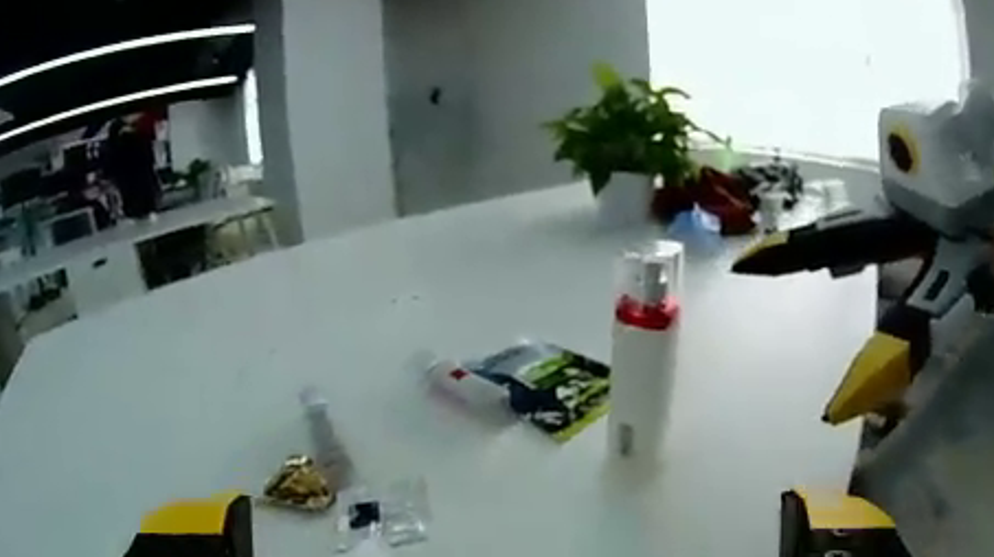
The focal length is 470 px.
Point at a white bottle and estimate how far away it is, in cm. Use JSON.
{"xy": [648, 275], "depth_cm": 27.2}
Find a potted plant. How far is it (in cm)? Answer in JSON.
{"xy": [624, 139], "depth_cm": 93.0}
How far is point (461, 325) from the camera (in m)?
0.582
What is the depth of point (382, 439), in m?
0.372
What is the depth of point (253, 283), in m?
0.809
